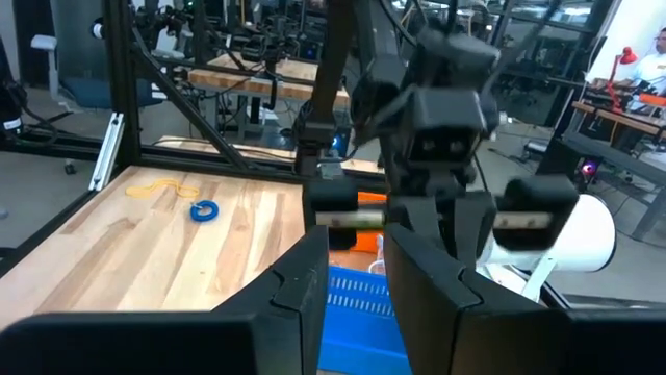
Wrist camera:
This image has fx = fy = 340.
The distance between the lens and the spot at 426,207 is 22.1 cm.
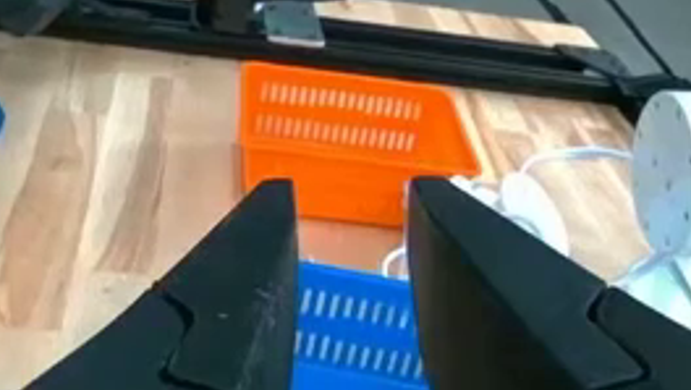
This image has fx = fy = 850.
The distance between the lens and the spot at 338,192 is 54.1 cm.
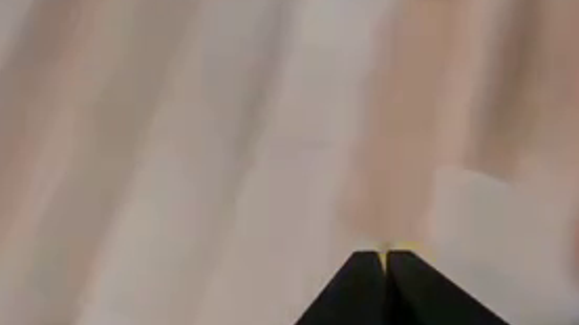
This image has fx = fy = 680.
The distance between the lens and the spot at 414,292 is 8.8 cm.
